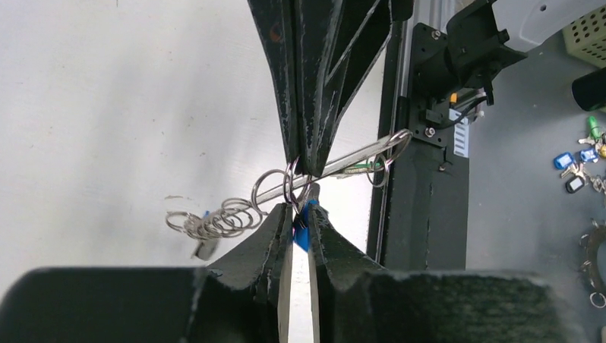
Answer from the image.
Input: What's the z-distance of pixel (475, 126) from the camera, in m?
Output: approximately 0.522 m
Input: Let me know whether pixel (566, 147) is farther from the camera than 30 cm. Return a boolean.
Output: true
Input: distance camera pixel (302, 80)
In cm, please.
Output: approximately 11.7 cm
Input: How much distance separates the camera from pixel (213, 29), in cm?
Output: approximately 40.1 cm
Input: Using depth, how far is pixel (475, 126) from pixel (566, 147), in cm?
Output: approximately 21.4 cm
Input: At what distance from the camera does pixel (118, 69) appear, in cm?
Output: approximately 35.4 cm
